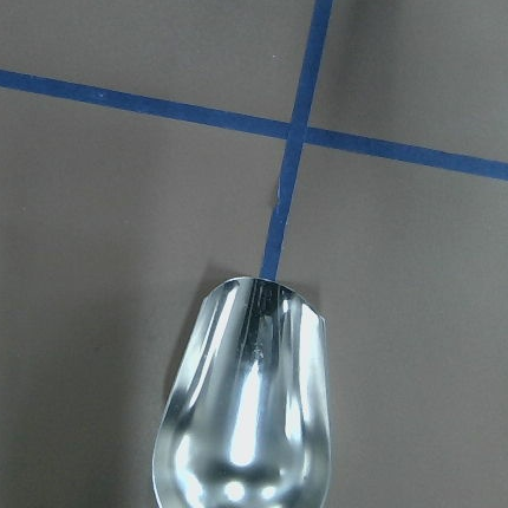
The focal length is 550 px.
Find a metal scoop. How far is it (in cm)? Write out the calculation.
Location: (248, 412)
Edges: (170, 392), (327, 392)
Span in the image = 327 - 170 = 157 px
Actual span ≈ 9.1 cm
Depth = focal length * actual span / span in the image = 550 * 9.1 / 157 = 31.9 cm
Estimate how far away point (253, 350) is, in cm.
31.1
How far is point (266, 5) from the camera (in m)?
0.320
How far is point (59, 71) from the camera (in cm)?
32.6
